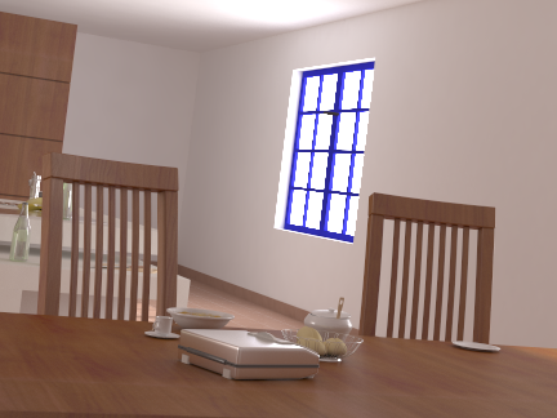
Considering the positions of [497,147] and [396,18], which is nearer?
[497,147]

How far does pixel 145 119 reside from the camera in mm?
12877

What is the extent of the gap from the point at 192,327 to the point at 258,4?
279 inches

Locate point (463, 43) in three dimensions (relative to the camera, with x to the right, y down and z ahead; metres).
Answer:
(1.21, -1.09, 7.42)

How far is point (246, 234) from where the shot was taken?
10.9 m

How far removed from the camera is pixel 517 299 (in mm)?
6511

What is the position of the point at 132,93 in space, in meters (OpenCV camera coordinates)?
(-1.61, -1.28, 12.81)

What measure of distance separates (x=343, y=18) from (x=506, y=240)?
321cm

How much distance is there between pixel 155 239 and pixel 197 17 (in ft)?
18.2

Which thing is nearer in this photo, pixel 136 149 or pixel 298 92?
pixel 298 92

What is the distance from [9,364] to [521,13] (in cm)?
561

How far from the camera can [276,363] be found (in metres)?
1.80

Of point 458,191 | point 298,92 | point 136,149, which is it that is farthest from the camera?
point 136,149

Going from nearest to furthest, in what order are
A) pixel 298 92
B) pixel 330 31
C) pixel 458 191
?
pixel 458 191 < pixel 330 31 < pixel 298 92

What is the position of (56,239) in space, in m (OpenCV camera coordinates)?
(-0.47, 0.06, 2.46)

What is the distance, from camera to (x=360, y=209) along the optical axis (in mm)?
8626

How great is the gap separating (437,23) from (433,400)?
6265 mm

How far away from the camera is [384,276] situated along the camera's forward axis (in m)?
8.13

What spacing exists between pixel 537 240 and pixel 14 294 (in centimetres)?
318

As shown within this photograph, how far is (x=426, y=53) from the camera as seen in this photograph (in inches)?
311

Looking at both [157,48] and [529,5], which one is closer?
[529,5]

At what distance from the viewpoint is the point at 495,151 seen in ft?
22.7

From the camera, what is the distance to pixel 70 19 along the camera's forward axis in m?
11.6
